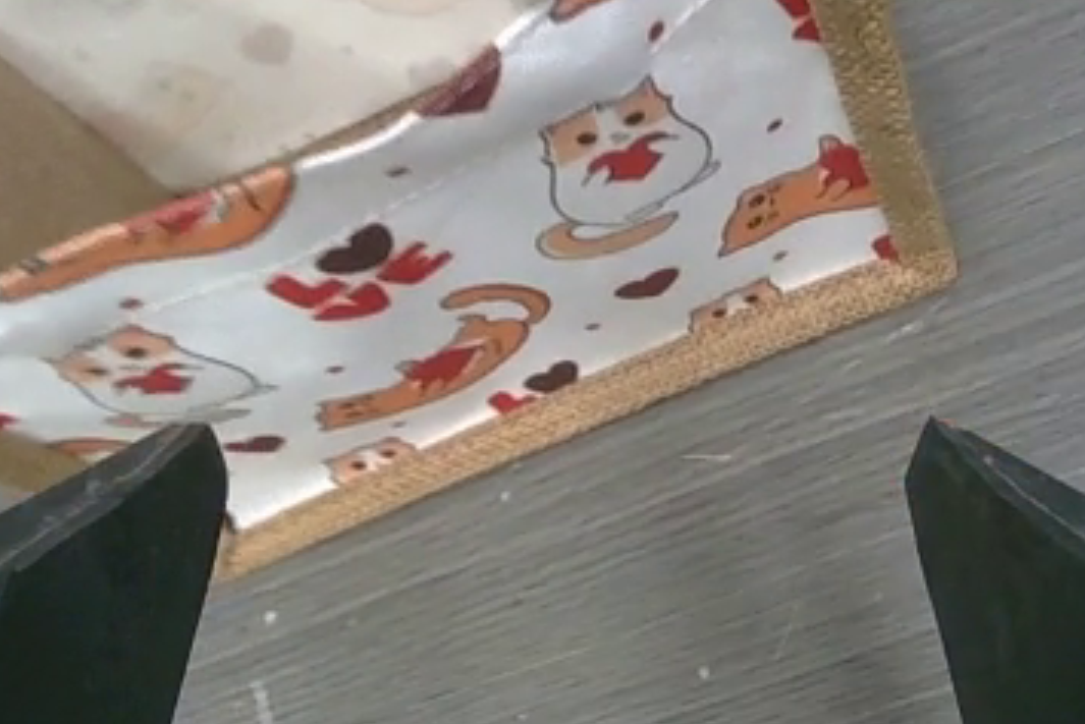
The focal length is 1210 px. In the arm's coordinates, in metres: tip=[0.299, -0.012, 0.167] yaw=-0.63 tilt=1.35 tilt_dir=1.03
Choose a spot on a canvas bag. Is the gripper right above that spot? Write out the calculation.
Canvas bag: pixel (496, 343)
Going straight down, the gripper lands at: (795, 660)
Gap right in the picture ≈ -0.054 m
Gap up in the picture ≈ 0.065 m
Picture right, in the arm's axes = (cos(yaw), sin(yaw)) = (cos(-0.63), sin(-0.63)) = (0.808, -0.589)
Picture up, in the arm's axes = (-sin(yaw), cos(yaw)) = (0.589, 0.808)
Move = gap right × picture right + gap up × picture up = -0.054 × (0.808, -0.589) + 0.065 × (0.589, 0.808) = (-0.005, 0.084) m
Target = tip + move = (0.299, -0.012) + (-0.005, 0.084) = (0.294, 0.072) m
Distance to move = √((-0.005)² + 0.084²) = 0.084 m
Lined up (within 0.02 m)? 0.084 ≥ 0.02, so no
